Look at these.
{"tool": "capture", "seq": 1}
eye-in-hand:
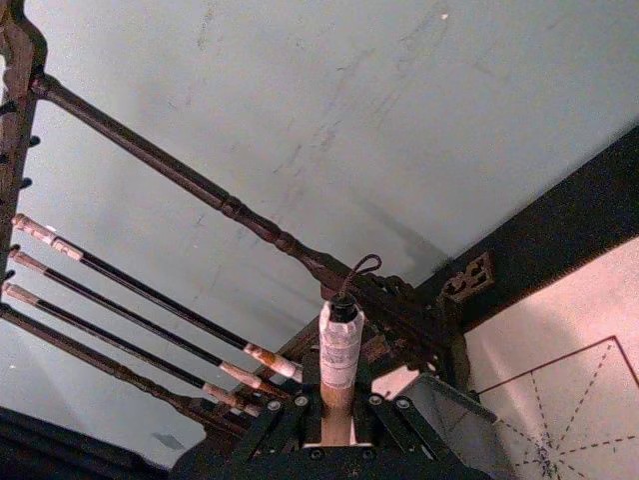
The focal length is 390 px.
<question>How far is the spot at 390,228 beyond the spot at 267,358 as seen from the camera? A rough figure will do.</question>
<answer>The spot at 390,228 sits 7 centimetres further back.</answer>
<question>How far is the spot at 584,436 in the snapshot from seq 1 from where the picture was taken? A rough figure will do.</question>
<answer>It's 19 centimetres away.</answer>
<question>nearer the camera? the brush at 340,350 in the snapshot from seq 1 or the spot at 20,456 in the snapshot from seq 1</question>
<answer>The brush at 340,350 in the snapshot from seq 1, by the look of it.</answer>
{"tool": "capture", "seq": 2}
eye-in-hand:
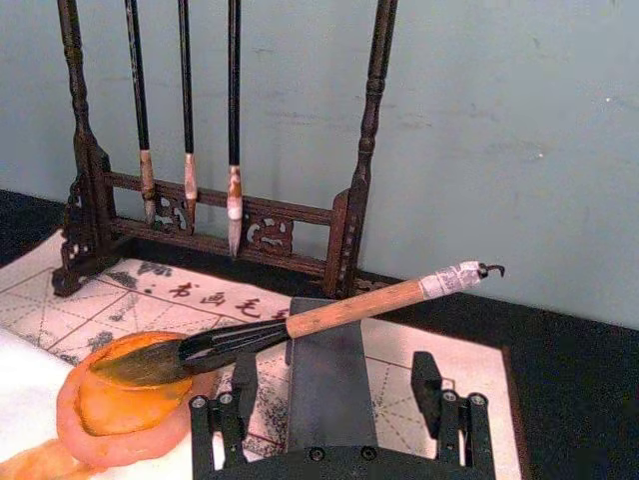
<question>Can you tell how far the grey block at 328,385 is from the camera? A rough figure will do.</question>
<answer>Looks like 21 centimetres.</answer>
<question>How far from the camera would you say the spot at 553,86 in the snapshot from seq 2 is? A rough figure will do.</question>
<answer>About 33 centimetres from the camera.</answer>
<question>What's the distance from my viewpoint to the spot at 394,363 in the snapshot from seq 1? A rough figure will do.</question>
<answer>Maybe 36 centimetres.</answer>
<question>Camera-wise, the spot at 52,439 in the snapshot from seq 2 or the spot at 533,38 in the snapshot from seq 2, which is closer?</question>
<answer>The spot at 52,439 in the snapshot from seq 2, it seems.</answer>
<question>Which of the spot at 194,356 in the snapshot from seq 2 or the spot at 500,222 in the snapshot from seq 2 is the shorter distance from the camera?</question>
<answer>That would be the spot at 194,356 in the snapshot from seq 2.</answer>
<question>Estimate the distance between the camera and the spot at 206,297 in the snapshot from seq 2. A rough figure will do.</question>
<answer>It's roughly 38 centimetres from the lens.</answer>
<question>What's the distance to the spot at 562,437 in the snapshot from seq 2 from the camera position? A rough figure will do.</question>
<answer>I'd estimate 27 centimetres.</answer>
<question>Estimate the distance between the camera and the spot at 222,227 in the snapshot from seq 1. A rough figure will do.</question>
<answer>Looks like 41 centimetres.</answer>
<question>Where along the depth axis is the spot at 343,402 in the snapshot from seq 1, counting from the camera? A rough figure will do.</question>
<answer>Roughly 15 centimetres.</answer>
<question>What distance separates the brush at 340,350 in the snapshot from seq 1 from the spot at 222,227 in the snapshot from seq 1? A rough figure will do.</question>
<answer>That's roughly 30 centimetres.</answer>
